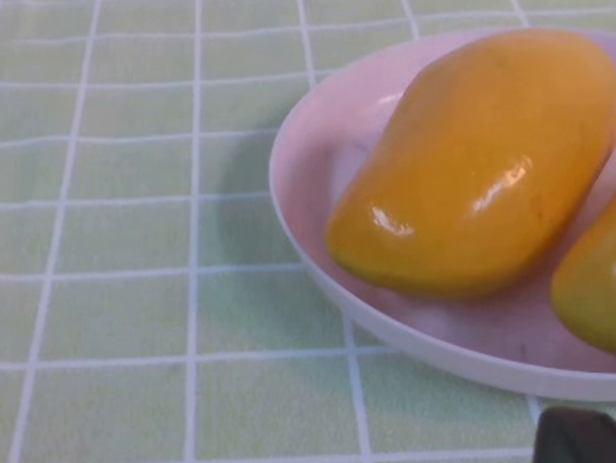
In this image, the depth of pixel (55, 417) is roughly 27.6 cm.
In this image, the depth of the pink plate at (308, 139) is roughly 36.2 cm.
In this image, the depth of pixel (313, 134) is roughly 36.5 cm.
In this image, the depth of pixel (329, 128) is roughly 37.2 cm.
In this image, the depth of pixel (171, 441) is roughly 27.0 cm.
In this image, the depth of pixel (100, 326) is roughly 30.4 cm.
